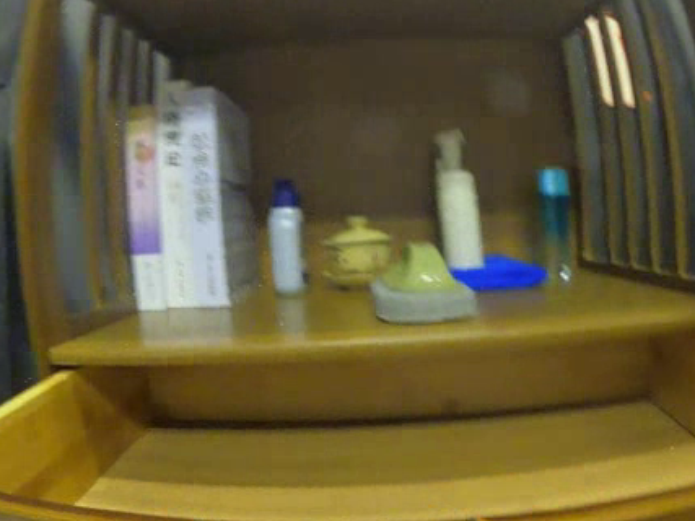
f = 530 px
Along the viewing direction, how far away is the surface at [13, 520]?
12.9 cm
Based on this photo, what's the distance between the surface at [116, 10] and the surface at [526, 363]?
57.7 cm
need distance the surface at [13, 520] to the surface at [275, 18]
61.1 cm
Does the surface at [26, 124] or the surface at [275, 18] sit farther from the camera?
the surface at [275, 18]
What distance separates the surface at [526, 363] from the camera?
44.0 cm
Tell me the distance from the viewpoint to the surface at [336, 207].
68.8 cm
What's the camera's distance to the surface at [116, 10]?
47.4 cm
